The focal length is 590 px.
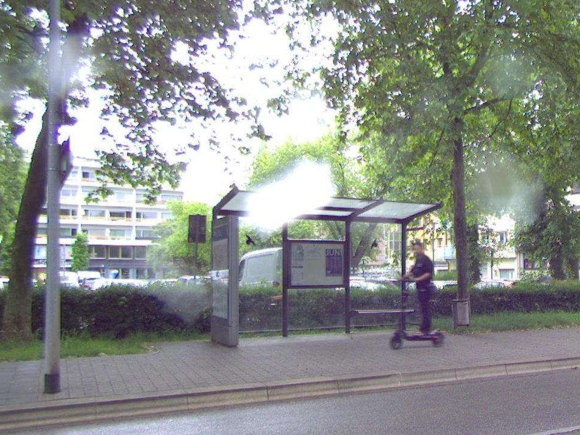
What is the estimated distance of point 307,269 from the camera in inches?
521

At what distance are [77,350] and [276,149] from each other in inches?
1294

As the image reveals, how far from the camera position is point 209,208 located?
12.6 m

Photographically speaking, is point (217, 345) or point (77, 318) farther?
point (77, 318)

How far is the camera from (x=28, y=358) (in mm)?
9774

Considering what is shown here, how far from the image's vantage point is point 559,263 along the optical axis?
24529 millimetres

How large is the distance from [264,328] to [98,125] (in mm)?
7110

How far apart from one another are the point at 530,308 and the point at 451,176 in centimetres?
551

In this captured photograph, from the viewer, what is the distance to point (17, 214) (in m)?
12.1

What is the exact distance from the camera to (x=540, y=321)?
1384cm

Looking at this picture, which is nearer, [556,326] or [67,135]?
[67,135]

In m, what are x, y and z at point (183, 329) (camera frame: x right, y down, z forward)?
(-2.31, 2.42, 13.80)

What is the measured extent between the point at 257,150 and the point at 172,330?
34.9 metres

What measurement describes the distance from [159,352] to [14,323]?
10.9ft

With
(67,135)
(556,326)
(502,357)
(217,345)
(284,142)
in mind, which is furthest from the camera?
(284,142)

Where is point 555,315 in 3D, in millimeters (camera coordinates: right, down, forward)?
(6845, 2421, 14399)

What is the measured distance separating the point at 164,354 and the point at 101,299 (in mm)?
4024

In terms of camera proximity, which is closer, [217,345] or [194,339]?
[217,345]

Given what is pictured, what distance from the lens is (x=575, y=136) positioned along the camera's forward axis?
52.5 feet

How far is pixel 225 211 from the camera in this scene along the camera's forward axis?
12.8 m

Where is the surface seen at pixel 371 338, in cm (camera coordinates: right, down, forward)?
(159, 227, 1148)

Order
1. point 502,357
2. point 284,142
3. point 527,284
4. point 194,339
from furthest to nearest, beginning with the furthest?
1. point 284,142
2. point 527,284
3. point 194,339
4. point 502,357

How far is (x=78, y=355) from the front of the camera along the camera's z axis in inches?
385
